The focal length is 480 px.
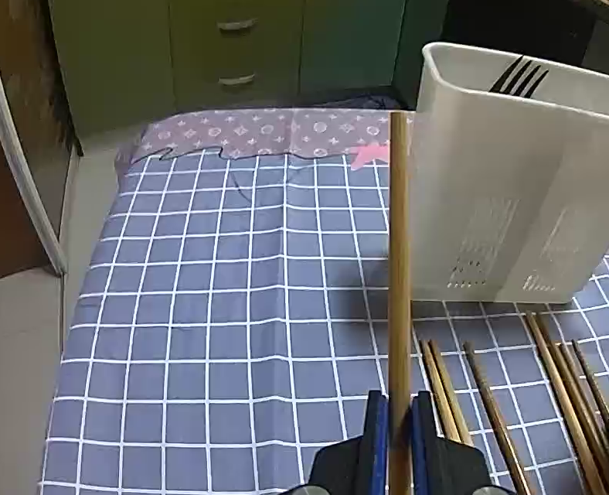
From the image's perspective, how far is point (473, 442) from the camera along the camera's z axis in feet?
0.794

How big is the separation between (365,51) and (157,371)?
176.5cm

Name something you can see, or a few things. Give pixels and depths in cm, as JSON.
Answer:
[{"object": "white utensil holder", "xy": [525, 186], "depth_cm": 23.4}]

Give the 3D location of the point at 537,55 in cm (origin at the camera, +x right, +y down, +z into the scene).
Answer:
(58.6, -52.4, 107.1)

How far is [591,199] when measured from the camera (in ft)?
0.770

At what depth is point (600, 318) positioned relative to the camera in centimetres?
29.9

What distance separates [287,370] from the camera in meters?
0.280

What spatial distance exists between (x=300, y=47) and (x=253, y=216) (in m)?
1.512

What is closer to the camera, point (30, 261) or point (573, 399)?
point (573, 399)

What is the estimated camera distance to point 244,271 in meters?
0.336

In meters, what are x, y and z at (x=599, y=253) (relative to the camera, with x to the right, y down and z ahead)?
(0.190, 0.001, 0.266)

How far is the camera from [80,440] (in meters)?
0.244

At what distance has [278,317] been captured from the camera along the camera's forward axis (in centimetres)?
30.6

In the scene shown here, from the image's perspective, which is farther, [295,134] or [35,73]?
[35,73]

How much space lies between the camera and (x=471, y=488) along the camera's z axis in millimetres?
78

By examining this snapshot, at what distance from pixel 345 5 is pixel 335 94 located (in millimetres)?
402

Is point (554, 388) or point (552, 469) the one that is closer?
point (552, 469)

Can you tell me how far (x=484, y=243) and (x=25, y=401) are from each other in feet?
3.897
